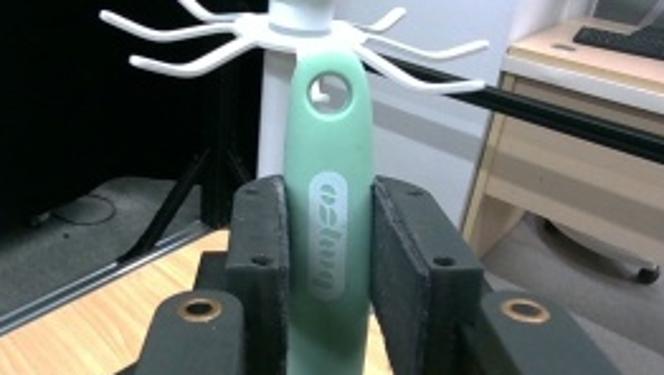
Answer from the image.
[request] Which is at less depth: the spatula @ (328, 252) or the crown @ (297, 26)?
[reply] The spatula.
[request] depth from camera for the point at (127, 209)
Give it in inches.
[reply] 72.6 in.
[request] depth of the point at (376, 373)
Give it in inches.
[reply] 23.4 in.
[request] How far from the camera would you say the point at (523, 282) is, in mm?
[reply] 1800 mm.
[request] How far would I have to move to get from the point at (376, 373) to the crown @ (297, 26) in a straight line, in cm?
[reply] 50.4 cm.
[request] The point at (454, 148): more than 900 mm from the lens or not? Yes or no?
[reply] Yes.
